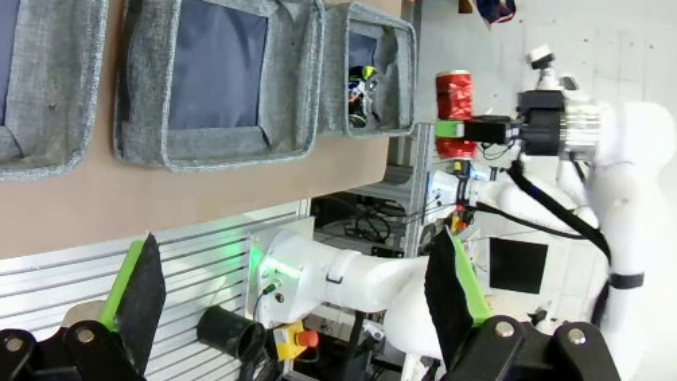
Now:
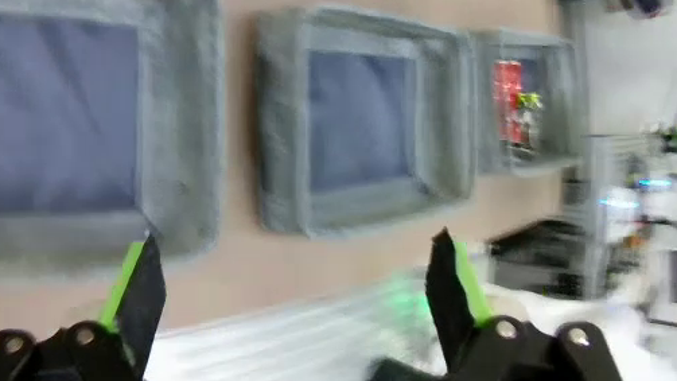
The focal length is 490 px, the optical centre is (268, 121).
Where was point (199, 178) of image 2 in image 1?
[70, 99]
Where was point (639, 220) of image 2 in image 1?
[461, 203]
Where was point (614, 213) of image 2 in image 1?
[436, 194]
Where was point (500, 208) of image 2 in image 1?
[331, 168]
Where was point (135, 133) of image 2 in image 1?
[11, 51]
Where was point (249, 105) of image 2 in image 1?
[117, 38]
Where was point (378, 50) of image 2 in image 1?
[241, 6]
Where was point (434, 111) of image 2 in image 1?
[282, 68]
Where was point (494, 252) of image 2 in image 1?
[315, 219]
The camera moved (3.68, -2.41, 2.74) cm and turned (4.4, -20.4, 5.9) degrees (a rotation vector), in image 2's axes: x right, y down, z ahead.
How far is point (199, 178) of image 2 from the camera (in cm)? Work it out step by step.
In image 1: (70, 99)
Lens distortion: too large to triangulate
Depth by eye ≈ 40.2 cm
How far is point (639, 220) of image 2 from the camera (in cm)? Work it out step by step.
In image 1: (461, 203)
Lens distortion: too large to triangulate
Depth by eye ≈ 154.6 cm
